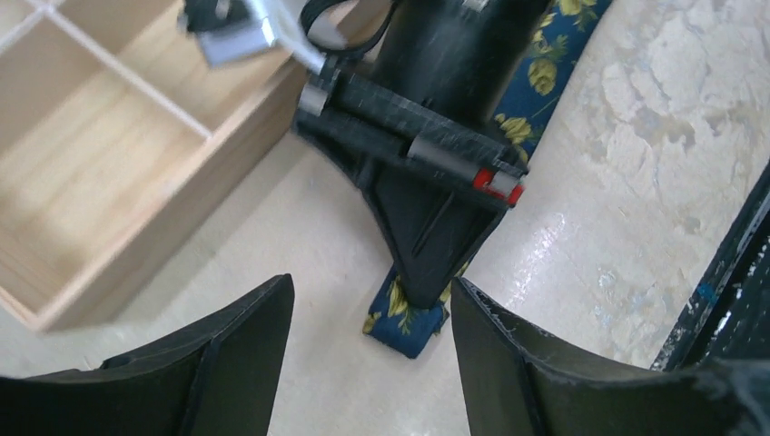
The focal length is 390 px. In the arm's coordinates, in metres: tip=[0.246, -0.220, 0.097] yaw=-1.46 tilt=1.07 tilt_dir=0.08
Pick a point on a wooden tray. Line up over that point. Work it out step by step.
Wooden tray: pixel (137, 131)
Spot straight below the gripper: (366, 293)
Error right in the picture ≈ -0.141 m
Error up in the picture ≈ 0.094 m
Picture right, in the arm's axes = (cos(yaw), sin(yaw)) = (cos(-1.46), sin(-1.46)) = (0.111, -0.994)
Picture up, in the arm's axes = (-sin(yaw), cos(yaw)) = (0.994, 0.111)
Move = error right × picture right + error up × picture up = -0.141 × (0.111, -0.994) + 0.094 × (0.994, 0.111) = (0.078, 0.151) m
Goal = tip + move = (0.246, -0.220) + (0.078, 0.151) = (0.324, -0.069) m
Distance to move = √(0.078² + 0.151²) = 0.170 m
Lined up before moving (within 0.02 m)? 0.170 ≥ 0.02, so no
